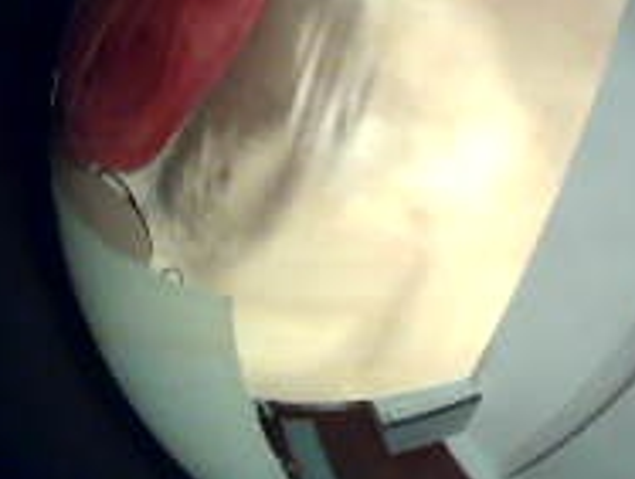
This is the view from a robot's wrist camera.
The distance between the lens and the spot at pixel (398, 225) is 0.17 m.
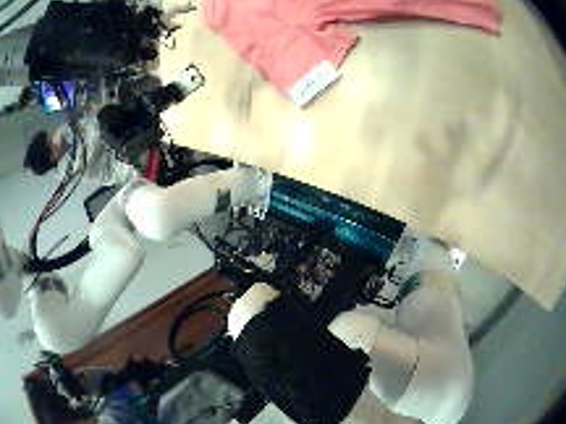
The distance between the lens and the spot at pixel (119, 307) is 1.13 m.
